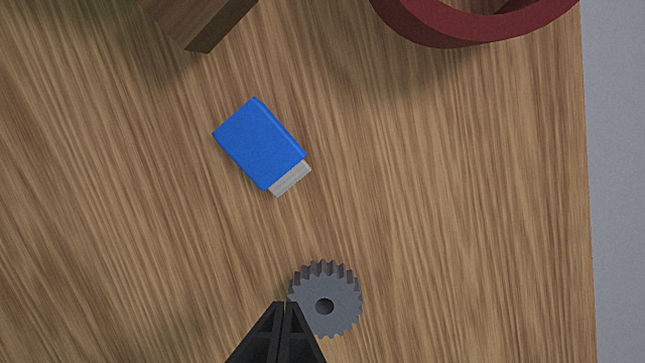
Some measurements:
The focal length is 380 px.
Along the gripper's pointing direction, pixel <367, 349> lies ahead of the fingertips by 3 in.
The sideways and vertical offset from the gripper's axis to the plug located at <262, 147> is 1 in to the left and 2 in up.
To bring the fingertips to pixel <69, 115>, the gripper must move 5 in to the left, 2 in up and 3 in forward.
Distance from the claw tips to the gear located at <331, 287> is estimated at 3 in.
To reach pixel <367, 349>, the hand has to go right.
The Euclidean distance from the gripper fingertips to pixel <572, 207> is 7 in.
